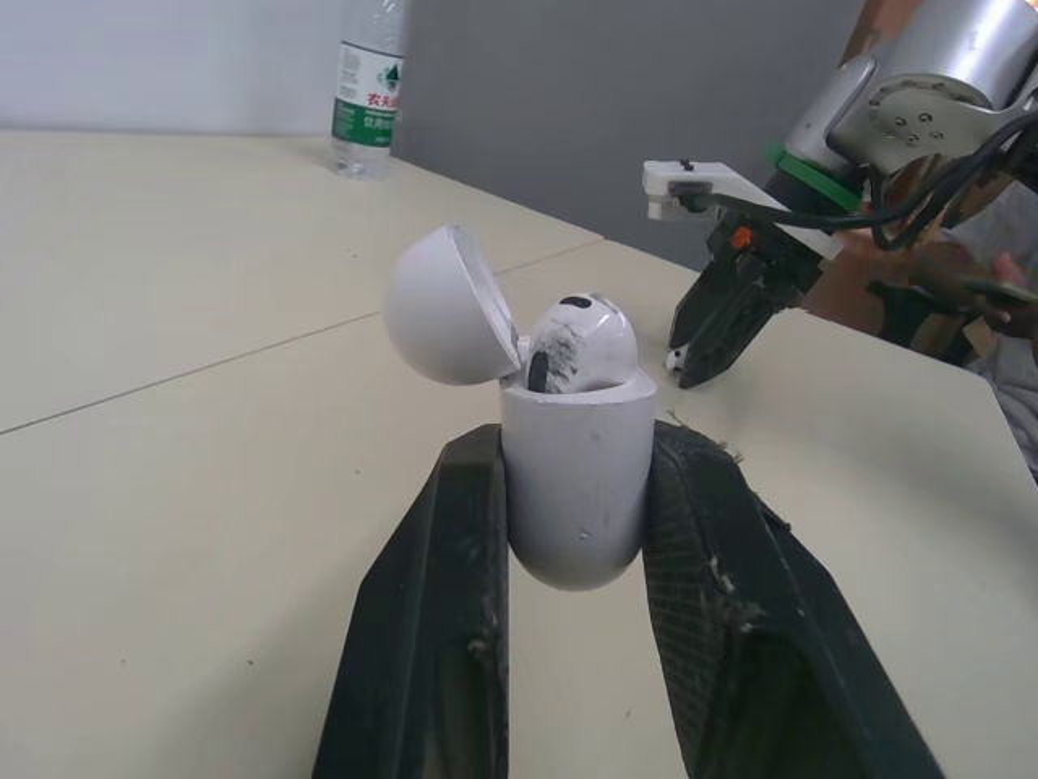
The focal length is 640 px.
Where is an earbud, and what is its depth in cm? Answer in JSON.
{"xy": [581, 341], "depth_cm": 8.0}
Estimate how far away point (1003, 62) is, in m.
0.277
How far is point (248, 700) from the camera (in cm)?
16.0
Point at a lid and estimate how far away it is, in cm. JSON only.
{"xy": [445, 309], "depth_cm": 7.9}
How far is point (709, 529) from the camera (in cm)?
6.6
